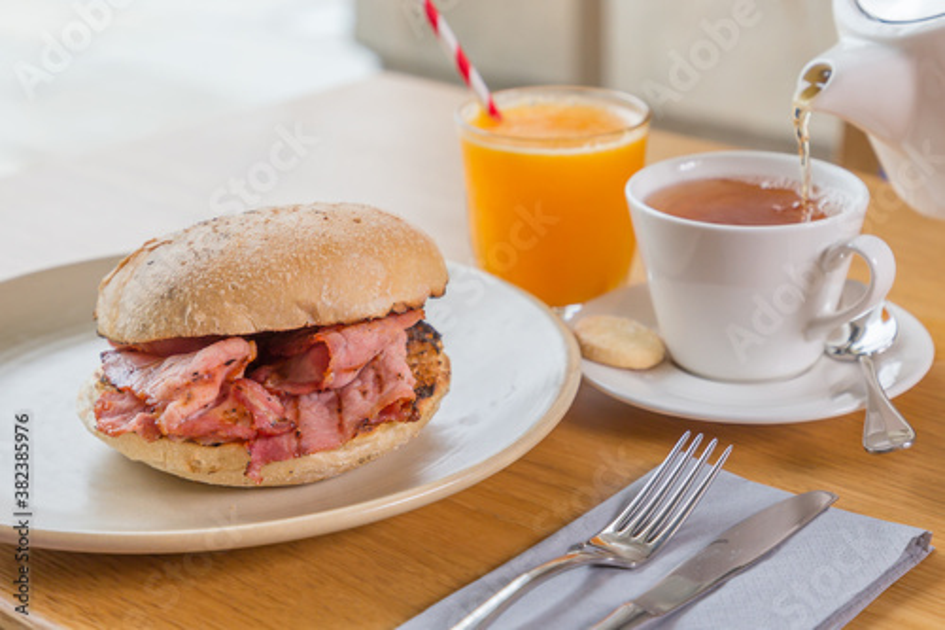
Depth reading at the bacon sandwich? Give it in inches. 24 in
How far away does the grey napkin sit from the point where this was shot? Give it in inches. 20 in
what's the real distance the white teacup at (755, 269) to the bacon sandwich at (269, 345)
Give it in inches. 7 in
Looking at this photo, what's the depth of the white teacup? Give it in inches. 25 in
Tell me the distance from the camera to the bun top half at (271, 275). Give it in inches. 23 in
